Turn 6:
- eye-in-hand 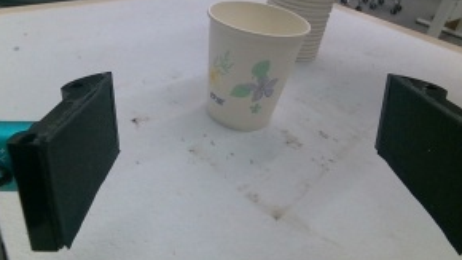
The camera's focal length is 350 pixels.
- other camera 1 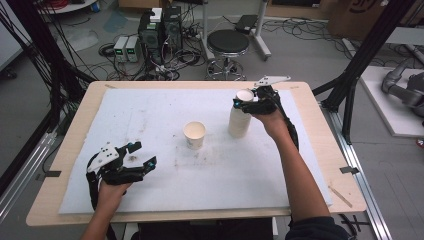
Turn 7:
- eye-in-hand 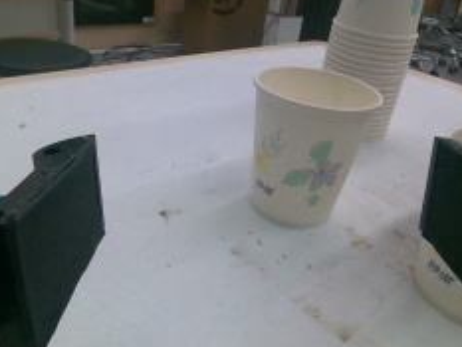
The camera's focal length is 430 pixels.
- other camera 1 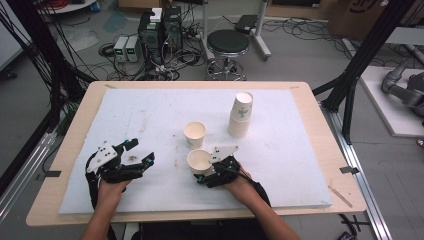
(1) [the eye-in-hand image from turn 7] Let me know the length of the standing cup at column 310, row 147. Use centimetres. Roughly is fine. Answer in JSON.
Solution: {"estimate_cm": 10}
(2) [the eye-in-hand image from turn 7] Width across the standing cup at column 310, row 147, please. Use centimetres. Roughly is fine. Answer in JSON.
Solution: {"estimate_cm": 6}
